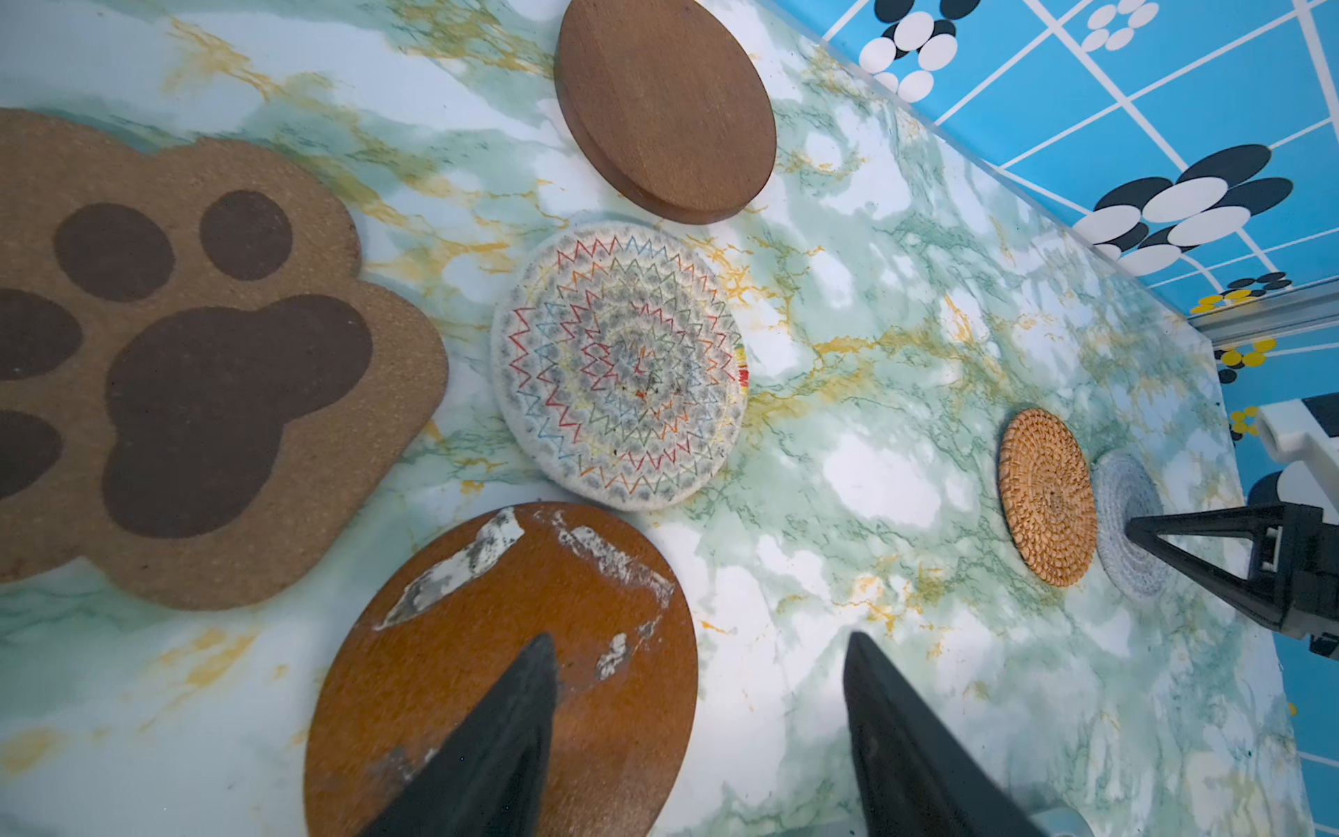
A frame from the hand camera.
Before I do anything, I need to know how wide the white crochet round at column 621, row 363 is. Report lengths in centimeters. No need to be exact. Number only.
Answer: 10
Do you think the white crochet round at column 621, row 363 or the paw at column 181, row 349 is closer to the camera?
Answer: paw
